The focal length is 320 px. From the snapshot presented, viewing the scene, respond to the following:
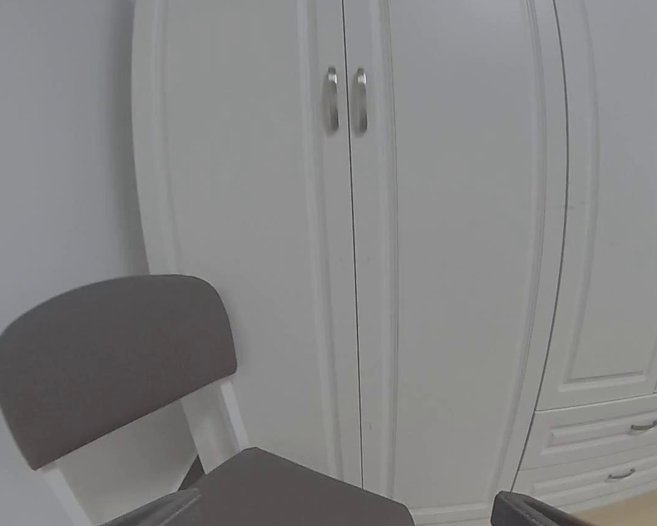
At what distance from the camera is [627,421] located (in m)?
0.555

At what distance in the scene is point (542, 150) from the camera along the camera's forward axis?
0.507m

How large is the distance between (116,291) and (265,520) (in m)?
0.408

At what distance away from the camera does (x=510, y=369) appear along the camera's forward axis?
567 millimetres

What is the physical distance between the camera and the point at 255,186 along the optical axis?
554 mm

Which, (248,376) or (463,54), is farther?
(248,376)

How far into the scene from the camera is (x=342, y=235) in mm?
556

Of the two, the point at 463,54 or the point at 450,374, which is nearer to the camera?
the point at 463,54

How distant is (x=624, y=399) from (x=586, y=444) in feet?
0.505

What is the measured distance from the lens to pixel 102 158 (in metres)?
0.725

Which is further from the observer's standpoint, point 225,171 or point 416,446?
point 416,446

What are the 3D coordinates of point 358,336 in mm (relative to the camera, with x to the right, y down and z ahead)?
(55, 134, 579)

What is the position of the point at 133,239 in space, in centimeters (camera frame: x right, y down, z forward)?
(-54.1, -8.5, 83.3)

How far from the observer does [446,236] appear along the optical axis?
0.543 metres

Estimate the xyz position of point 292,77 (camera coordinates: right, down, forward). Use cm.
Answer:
(-6.2, -31.6, 52.4)

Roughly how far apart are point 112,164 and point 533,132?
3.115ft

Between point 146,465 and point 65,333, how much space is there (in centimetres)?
60.2

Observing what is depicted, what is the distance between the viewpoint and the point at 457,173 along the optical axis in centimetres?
52.7

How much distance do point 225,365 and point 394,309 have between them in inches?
12.83

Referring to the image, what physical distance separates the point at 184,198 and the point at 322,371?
1.355 ft

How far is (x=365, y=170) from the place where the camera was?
0.538 m
